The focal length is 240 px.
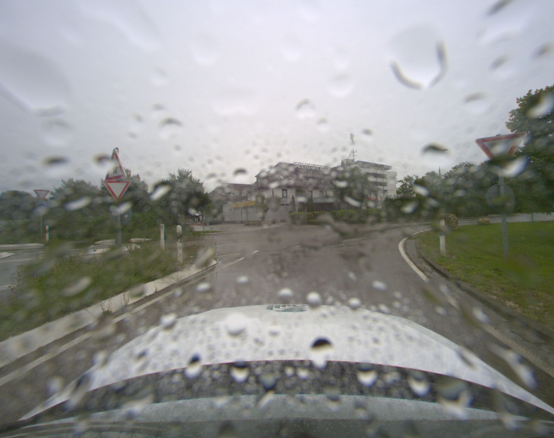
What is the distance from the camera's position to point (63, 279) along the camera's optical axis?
385 cm

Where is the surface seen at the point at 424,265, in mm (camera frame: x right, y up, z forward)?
(3905, -1221, 6321)

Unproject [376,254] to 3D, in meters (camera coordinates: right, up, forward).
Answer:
(3.29, -1.17, 7.94)

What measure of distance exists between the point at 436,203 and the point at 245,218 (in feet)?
101

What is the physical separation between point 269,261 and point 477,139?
20.3 feet

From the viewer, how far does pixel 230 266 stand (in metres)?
7.16

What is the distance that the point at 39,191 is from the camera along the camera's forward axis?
17.6 meters

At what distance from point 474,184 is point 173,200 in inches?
1718

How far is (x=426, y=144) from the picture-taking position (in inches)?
228

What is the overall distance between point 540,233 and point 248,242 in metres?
12.5

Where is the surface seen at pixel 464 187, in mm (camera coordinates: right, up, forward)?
(30768, 5098, 38699)

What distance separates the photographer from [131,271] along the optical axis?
4.92 m

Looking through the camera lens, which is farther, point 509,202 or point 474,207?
point 474,207

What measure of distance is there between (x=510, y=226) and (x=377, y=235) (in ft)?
23.3

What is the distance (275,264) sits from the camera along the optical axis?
288 inches

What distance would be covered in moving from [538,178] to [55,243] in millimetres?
26081

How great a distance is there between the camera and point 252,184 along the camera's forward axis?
171ft

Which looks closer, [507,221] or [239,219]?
[507,221]

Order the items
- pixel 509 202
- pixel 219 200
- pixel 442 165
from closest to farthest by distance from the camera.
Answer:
pixel 442 165 < pixel 509 202 < pixel 219 200

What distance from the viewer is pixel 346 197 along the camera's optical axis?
32501mm

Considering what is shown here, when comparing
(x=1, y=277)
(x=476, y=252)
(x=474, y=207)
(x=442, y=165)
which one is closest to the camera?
(x=442, y=165)

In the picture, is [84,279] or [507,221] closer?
[84,279]

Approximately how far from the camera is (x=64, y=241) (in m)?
20.9
